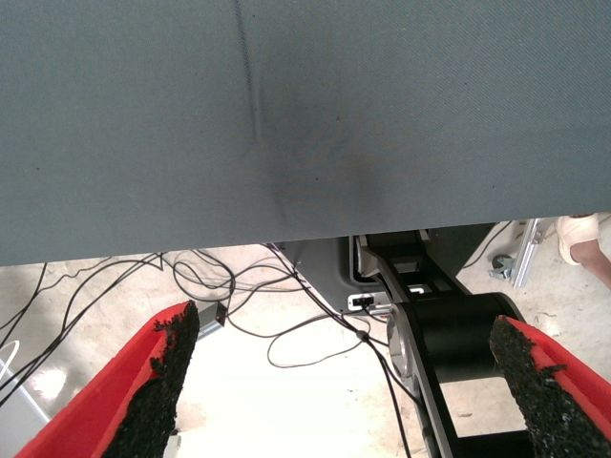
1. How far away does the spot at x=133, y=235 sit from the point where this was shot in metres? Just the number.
0.237
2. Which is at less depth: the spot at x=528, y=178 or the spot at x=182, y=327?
spot at x=182, y=327
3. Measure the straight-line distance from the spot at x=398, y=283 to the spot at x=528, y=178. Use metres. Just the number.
0.465
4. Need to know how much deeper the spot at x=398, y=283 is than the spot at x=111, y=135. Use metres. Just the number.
0.479
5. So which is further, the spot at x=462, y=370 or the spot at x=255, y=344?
spot at x=255, y=344
